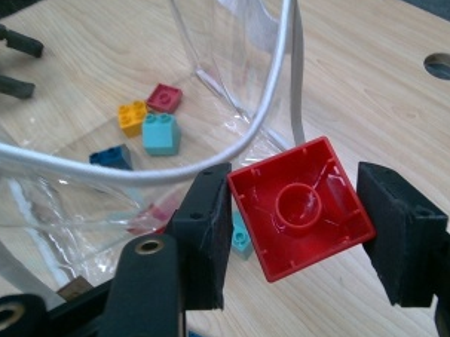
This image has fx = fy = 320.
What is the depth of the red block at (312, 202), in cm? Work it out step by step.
Physical size ~ 3.2 cm
Opposite edges: (248, 228), (351, 187)
Apparent size = sqrt((351 - 248)**2 + (228 - 187)**2) = 111 px
Distance = focal length * physical size / apparent size = 320 * 3.2 / 111 = 9.2 cm
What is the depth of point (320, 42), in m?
0.43
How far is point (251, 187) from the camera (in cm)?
10.4
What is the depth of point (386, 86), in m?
0.39
